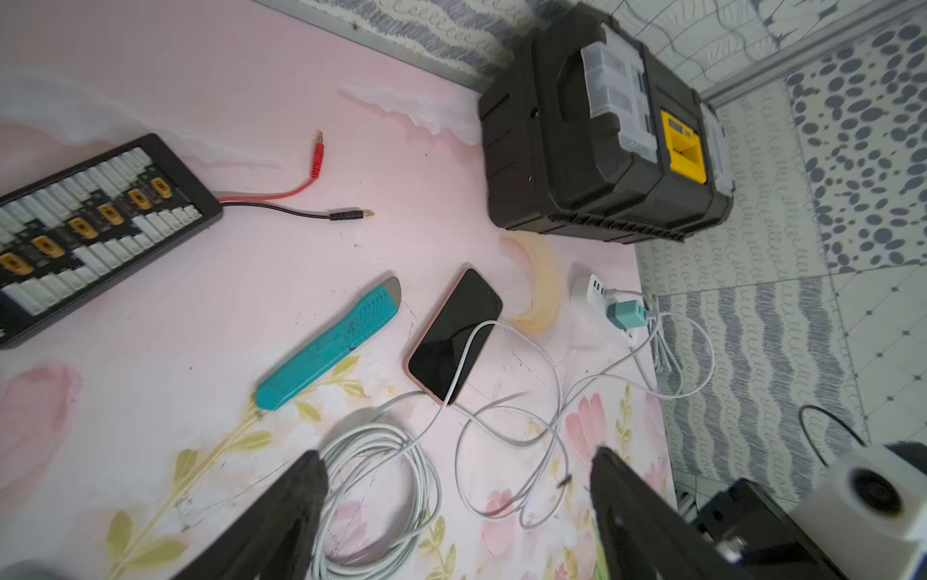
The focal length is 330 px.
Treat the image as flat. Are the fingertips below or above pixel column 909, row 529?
above
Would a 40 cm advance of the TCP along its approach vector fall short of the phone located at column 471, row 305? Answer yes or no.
no
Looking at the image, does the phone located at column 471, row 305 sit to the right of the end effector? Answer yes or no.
yes
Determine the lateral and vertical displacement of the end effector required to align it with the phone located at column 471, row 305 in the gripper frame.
1.7 cm right, 11.5 cm down
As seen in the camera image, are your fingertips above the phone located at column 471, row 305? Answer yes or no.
no
